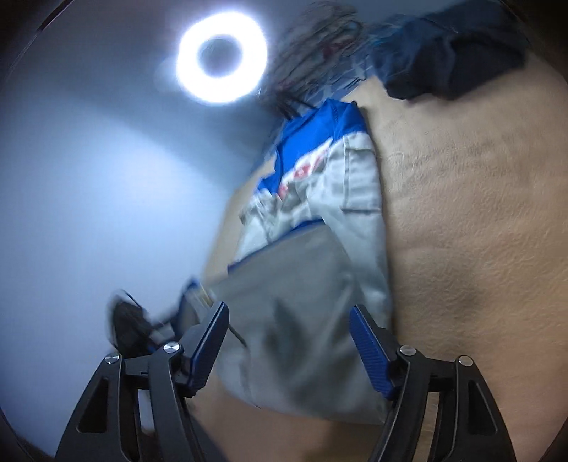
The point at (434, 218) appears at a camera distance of 5.8 in.
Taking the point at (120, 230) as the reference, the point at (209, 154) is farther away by 9.8 in.
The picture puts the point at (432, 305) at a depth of 4.7 in.
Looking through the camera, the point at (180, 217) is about 25.6 in away.
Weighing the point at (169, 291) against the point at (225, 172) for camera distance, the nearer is the point at (169, 291).
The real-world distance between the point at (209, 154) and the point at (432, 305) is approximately 33.3 in.
